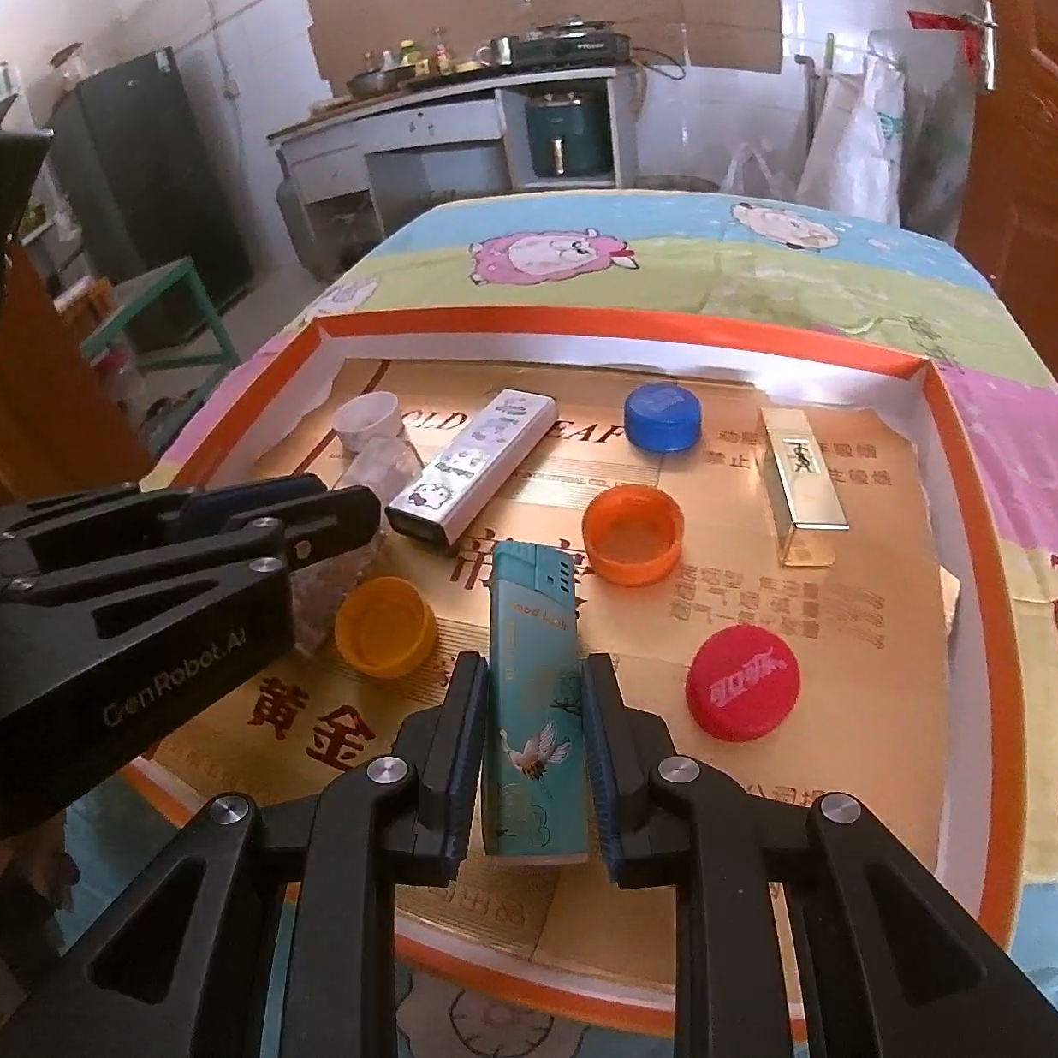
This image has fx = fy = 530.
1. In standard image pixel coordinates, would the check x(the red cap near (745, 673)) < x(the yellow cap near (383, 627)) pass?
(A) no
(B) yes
(A) no
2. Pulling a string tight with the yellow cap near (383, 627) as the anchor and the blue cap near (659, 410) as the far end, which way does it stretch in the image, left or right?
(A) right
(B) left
(A) right
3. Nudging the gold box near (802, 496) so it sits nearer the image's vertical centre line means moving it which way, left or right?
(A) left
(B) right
(A) left
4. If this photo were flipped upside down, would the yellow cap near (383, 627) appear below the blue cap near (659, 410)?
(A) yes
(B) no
(B) no
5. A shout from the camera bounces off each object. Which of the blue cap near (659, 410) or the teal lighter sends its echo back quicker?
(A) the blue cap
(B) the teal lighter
(B) the teal lighter
